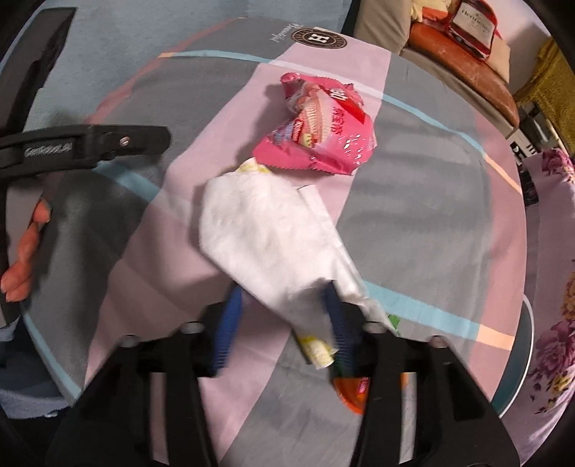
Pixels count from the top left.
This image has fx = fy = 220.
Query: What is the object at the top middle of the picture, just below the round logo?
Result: A crumpled pink wrapper
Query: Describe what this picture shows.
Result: A black gripper reaches toward a crumpled white tissue and a shiny pink wrapper lying on a grey, pink and light blue striped surface, with part of a hand at the left edge.
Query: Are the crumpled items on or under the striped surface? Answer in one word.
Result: On
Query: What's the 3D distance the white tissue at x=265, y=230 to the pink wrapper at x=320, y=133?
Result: Around 7 cm.
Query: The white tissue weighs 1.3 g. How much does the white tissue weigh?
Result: The white tissue weighs 1.3 g.
